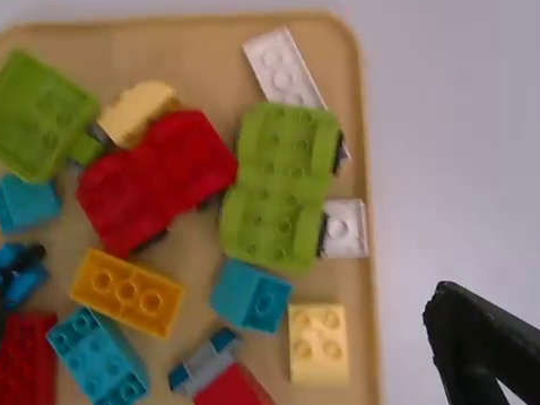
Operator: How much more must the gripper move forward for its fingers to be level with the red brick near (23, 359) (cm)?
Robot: 11.0 centimetres
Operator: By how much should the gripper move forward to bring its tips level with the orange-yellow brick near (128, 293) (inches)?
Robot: 5.0 inches
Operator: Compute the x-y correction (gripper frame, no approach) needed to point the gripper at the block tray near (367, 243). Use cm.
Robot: 9.4 centimetres right, then 9.8 centimetres down
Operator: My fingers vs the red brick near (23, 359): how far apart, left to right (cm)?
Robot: 11.4 centimetres left
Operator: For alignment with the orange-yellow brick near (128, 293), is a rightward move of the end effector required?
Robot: no
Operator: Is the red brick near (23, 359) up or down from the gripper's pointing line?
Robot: down
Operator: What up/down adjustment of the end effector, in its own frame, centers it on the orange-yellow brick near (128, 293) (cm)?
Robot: 12.3 centimetres down
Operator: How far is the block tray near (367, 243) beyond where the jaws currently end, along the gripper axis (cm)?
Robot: 14.2 centimetres
